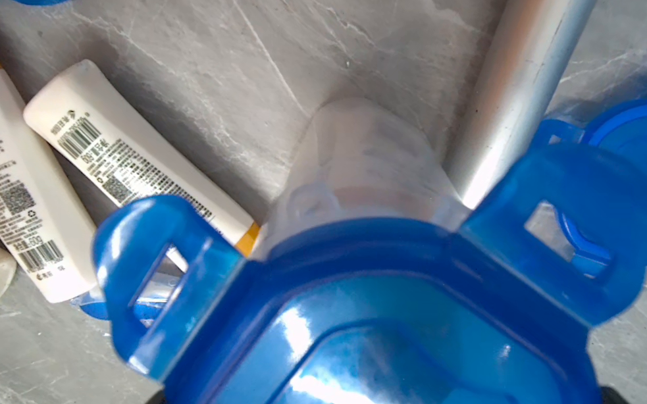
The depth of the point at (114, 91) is 208 mm.
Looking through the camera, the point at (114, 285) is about 90 mm away.
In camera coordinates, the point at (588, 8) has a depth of 160 mm.
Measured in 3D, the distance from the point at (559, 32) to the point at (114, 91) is 193 mm.
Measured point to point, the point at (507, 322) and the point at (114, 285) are 72 mm apart.
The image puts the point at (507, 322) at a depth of 77 mm.
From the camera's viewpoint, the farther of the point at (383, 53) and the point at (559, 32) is the point at (383, 53).
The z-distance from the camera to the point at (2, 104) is 209 mm.
